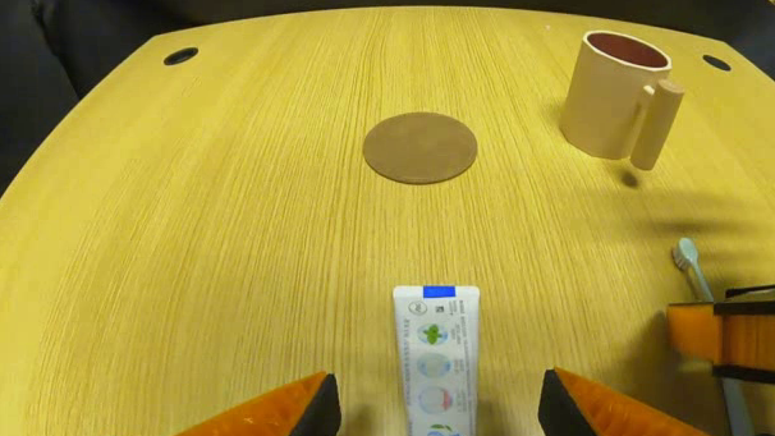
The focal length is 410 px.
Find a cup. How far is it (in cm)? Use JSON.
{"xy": [620, 105], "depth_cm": 28.7}
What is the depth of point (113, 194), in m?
0.277
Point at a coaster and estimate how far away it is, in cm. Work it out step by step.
Location: (422, 143)
Edges: (363, 148), (476, 148)
Size in the image = 476 - 363 = 113 px
Physical size ≈ 9.5 cm
Depth = focal length * physical size / size in the image = 410 * 9.5 / 113 = 34.5 cm
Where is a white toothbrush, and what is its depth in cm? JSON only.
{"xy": [739, 422], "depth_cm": 17.8}
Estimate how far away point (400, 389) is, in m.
0.208
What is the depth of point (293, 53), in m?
0.452
